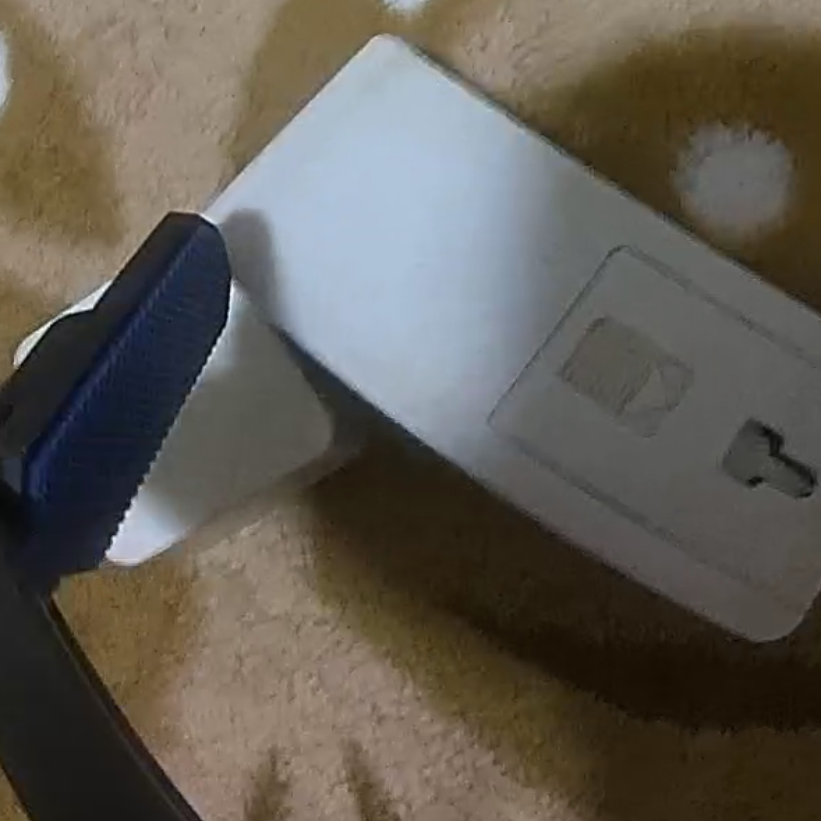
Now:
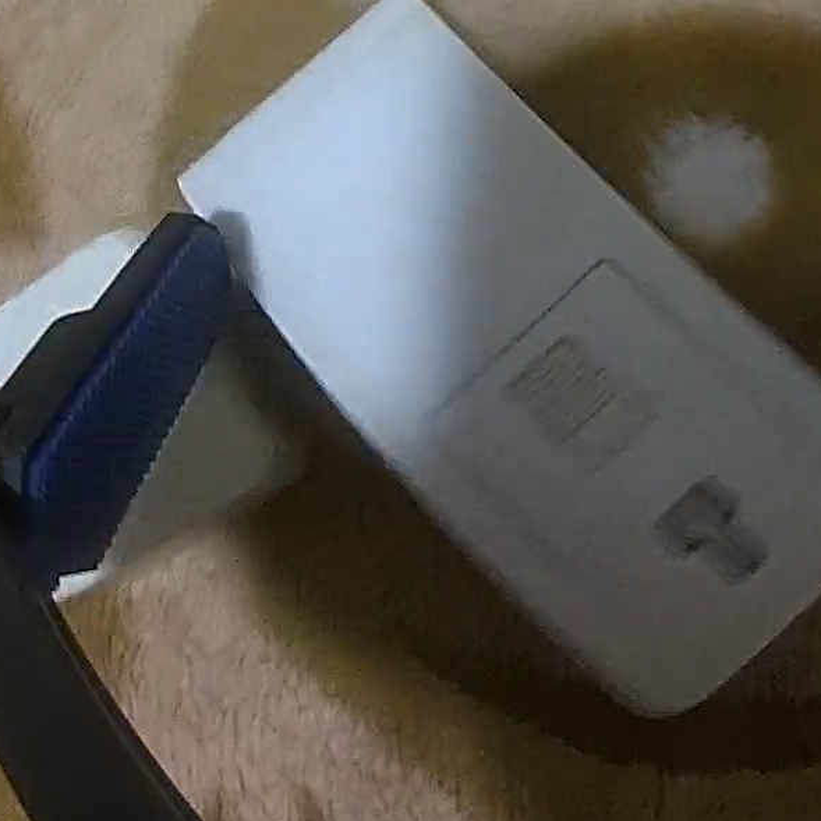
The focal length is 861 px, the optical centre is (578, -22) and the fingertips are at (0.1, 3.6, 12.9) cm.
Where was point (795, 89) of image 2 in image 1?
[810, 99]
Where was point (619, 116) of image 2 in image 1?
[648, 125]
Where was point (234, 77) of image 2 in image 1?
[288, 93]
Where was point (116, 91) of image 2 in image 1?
[186, 105]
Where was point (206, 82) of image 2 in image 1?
[268, 98]
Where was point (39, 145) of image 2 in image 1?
[114, 155]
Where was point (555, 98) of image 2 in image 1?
[587, 110]
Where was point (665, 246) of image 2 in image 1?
[692, 241]
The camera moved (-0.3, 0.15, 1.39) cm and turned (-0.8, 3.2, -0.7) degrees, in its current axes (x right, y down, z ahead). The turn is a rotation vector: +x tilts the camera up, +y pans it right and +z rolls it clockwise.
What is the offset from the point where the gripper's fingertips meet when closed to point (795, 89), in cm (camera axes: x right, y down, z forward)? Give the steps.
Same point in image 1: (810, 99)
Lens distortion: small
With the camera's turn undone = (810, 99) rotated by (0.8, -3.2, 0.7) degrees = (757, 88)
Disparity in x = 757 - 795 = -38 px
Pixels from centre = 757 - 578 = 179 px
Depth = (focal length × move right - pixels from centre × move ahead) / disparity = (861 × (-0.3) - 179 × 1.39) / (-38) = (-258.3 - 248.81) / (-38) = -507.11 / (-38) = 13.3 cm
Right of the camera = (x - centre x) × depth / focal length = (795 - 578) × 13.3 / 861 = 3.4 cm
Down from the camera = (y - centre y) × depth / focal length = (89 - (-22)) × 13.3 / 861 = 1.7 cm
From the fingertips = (right, down, depth) - fingertips = (3.4, 1.7, 13.3) - (0.1, 3.6, 12.9) = (3.3, -1.9, 0.4) cm
Between the fingers? maybe
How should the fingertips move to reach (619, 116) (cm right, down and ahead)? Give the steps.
Same point in image 1: (648, 125)
Lens distortion: small
With the camera's turn undone = (648, 125) rotated by (0.8, -3.2, 0.7) degrees = (598, 113)
Disparity in x = 598 - 619 = -21 px
Pixels from centre = 598 - 578 = 20 px
Depth = (focal length × move right - pixels from centre × move ahead) / disparity = (861 × (-0.3) - 20 × 1.39) / (-21) = (-258.3 - 27.8) / (-21) = -286.1 / (-21) = 13.6 cm
Right of the camera = (x - centre x) × depth / focal length = (619 - 578) × 13.6 / 861 = 0.6 cm
Down from the camera = (y - centre y) × depth / focal length = (116 - (-22)) × 13.6 / 861 = 2.2 cm
From the fingertips = (right, down, depth) - fingertips = (0.6, 2.2, 13.6) - (0.1, 3.6, 12.9) = (0.5, -1.4, 0.7) cm
Between the fingers? maybe
